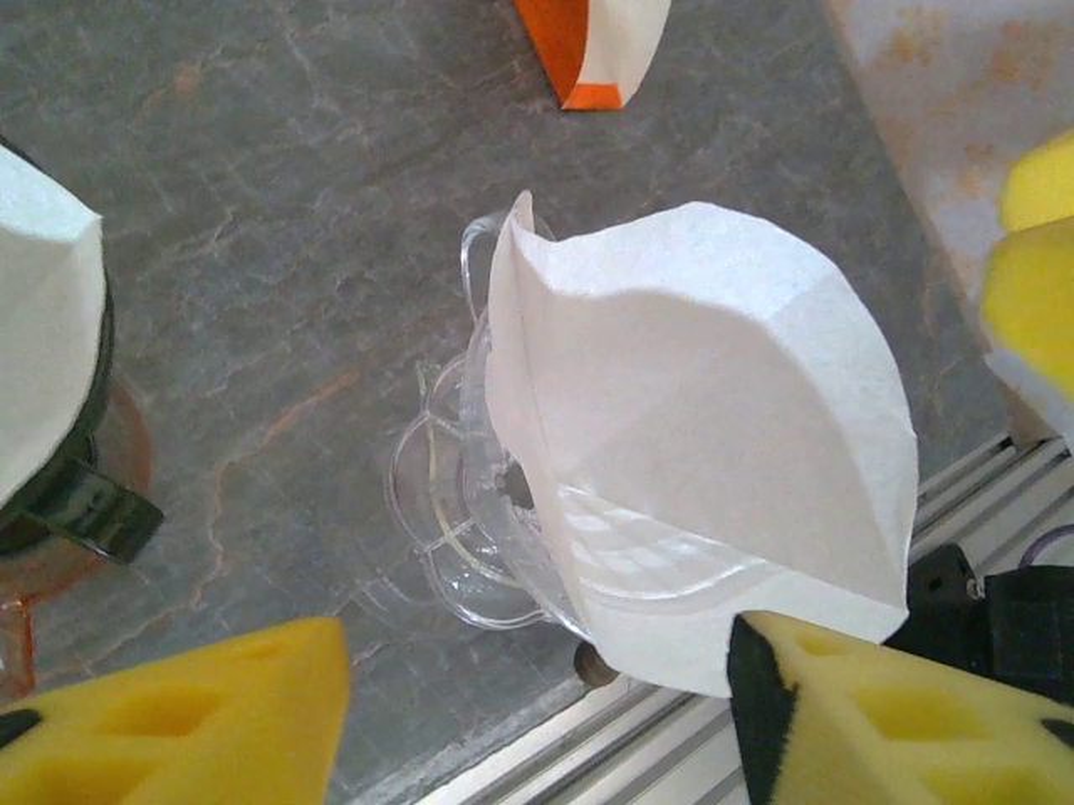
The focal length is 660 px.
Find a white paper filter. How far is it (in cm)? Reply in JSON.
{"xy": [698, 410], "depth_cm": 16.9}
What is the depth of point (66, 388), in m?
0.118
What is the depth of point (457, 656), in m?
0.308
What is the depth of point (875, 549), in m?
0.154
